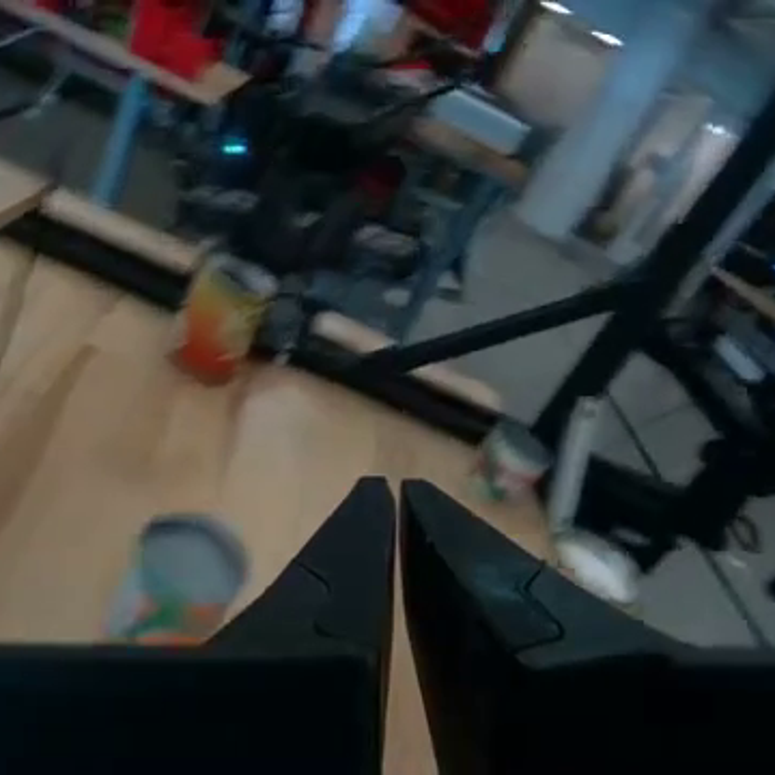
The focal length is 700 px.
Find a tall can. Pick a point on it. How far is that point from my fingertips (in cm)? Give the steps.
Where the fingertips would meet: pixel (402, 515), depth ≈ 11.0 cm
Tall can: pixel (231, 291), depth ≈ 60.7 cm
Ahead = object depth − fingertip depth = 60.7 − 11.0 = 49.7 cm
Right of the fingertips ≈ -10.3 cm
Down from the fingertips ≈ -10.8 cm
Straight-line distance = √(ahead² + right² + down²) = √(49.7² + (-10.3)² + (-10.8)²) = 51.9 cm
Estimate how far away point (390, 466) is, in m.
0.668
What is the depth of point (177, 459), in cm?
52.8
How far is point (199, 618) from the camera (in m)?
0.364
